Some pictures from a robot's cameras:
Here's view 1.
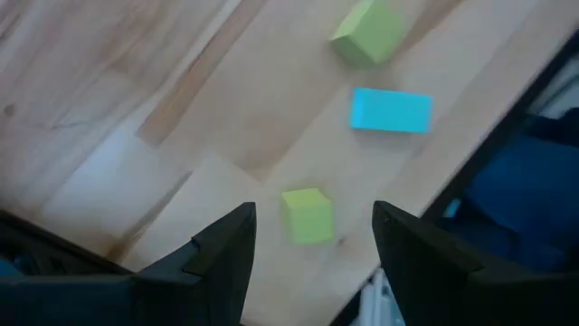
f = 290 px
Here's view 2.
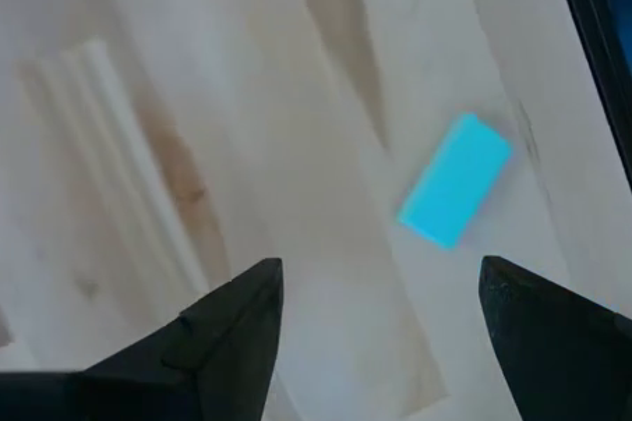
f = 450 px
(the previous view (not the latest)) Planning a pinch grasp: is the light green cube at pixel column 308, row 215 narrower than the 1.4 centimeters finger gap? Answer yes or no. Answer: No
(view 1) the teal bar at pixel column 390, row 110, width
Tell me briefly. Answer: It measures about 2.9 centimeters.
